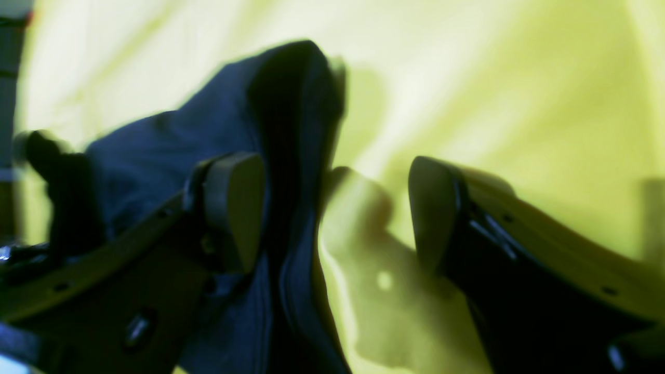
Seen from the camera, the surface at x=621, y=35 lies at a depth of 0.08 m.
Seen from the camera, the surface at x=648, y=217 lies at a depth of 0.08 m.
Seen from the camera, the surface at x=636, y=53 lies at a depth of 0.07 m.
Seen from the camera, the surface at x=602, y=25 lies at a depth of 0.08 m.
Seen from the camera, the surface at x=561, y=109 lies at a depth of 0.08 m.
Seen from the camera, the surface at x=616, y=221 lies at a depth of 0.08 m.
